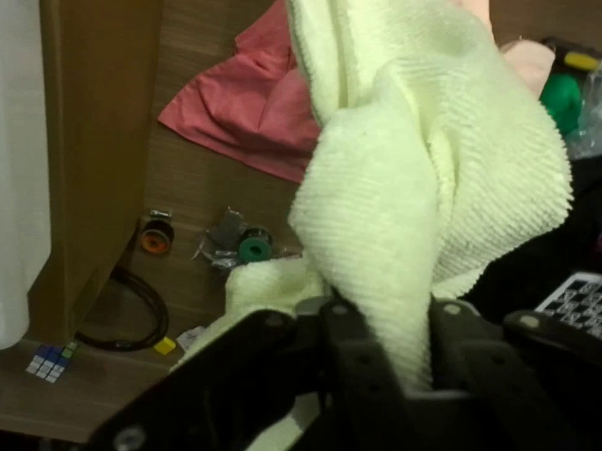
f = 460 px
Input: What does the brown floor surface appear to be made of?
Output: Wood or a wood-look material
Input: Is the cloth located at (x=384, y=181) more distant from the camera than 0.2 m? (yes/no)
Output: no
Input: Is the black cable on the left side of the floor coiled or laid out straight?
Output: The black cable is curved into a loop.
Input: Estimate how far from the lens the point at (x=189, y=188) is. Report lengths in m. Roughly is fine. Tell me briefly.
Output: The estimated depth of the point at (x=189, y=188) from the camera is 0.69 m.
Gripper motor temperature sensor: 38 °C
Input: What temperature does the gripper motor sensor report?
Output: 38 °C
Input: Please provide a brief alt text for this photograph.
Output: Robot gripper above a cluttered wooden floor
